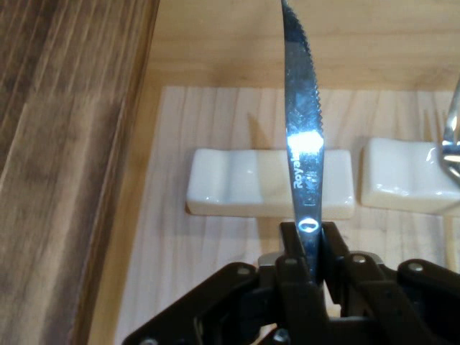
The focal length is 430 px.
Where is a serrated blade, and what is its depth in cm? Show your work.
Position in the image: (302, 107)
Edges: (286, 141), (323, 140)
Span in pixels = sqrt((323 - 286)**2 + (141 - 140)**2) = 37 px
Real span ~ 1.5 cm
Distance = focal length * real span / span in pixels = 430 * 1.5 / 37 = 17.4 cm
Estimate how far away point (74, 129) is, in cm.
20.0
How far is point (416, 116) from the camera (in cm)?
30.4
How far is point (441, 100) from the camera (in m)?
0.306
